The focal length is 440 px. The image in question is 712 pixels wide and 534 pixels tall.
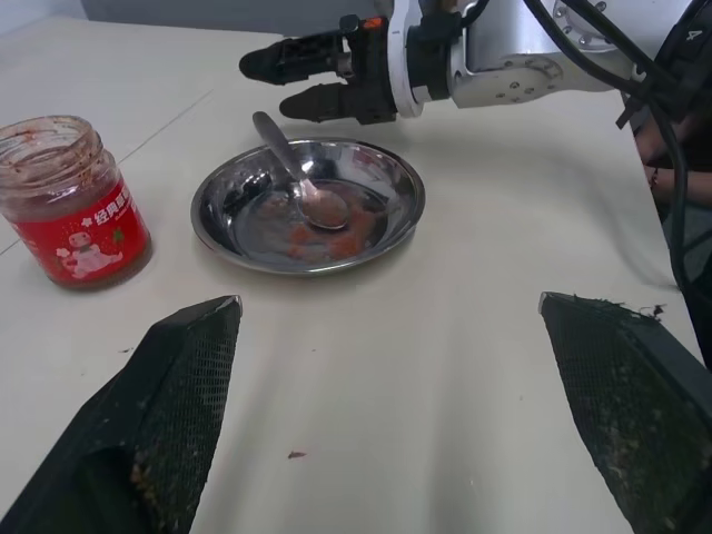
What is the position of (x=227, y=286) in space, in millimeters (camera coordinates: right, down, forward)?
(-71, 7, 250)

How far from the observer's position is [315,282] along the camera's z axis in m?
0.251

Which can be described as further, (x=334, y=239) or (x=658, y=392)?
(x=334, y=239)

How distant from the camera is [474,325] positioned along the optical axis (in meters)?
0.224

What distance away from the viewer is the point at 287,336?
22.3 centimetres

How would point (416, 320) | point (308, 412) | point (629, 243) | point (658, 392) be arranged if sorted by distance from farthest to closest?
point (629, 243) → point (416, 320) → point (308, 412) → point (658, 392)

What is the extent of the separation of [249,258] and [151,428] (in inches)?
7.22

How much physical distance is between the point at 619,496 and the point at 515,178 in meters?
0.275

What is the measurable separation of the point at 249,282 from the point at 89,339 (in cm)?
8.6

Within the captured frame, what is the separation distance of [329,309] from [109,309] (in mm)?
121

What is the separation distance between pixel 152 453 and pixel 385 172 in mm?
254

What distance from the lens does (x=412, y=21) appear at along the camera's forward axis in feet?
0.891

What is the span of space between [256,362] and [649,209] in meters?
0.272

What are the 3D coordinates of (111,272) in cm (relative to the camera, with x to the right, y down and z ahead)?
(-13.5, -0.1, 24.6)

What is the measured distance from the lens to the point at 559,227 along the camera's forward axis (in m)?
0.279

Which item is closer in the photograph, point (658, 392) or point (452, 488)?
point (658, 392)

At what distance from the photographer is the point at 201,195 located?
0.275m

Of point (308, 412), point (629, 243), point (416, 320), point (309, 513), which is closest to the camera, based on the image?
point (309, 513)

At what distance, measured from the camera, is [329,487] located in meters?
0.170

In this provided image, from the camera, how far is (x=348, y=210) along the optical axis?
287 mm

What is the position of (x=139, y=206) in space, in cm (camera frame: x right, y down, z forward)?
(-14.7, -4.7, 30.3)

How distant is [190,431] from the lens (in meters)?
0.073

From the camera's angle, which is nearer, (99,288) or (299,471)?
(299,471)
